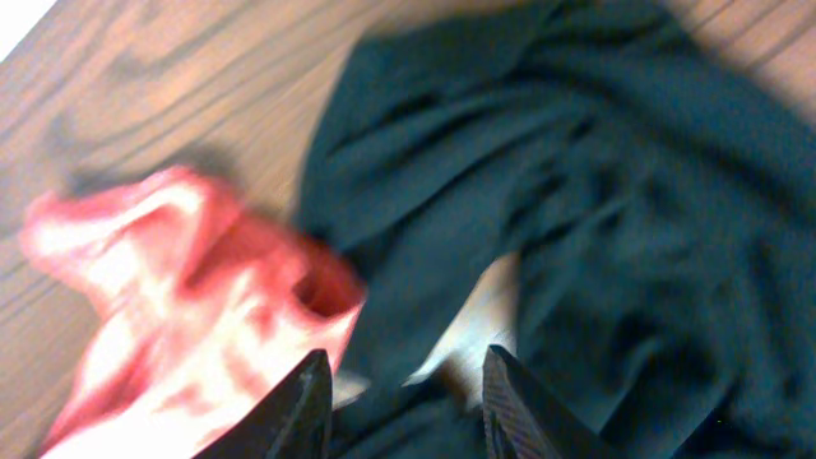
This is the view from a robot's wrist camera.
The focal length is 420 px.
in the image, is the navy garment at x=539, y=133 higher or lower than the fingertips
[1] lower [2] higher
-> [2]
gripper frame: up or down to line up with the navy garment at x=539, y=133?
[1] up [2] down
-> [1]
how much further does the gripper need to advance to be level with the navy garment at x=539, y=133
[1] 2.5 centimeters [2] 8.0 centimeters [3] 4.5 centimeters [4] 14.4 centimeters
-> [4]
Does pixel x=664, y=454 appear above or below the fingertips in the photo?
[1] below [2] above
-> [1]
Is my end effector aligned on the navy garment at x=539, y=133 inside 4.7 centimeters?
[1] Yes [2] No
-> [2]
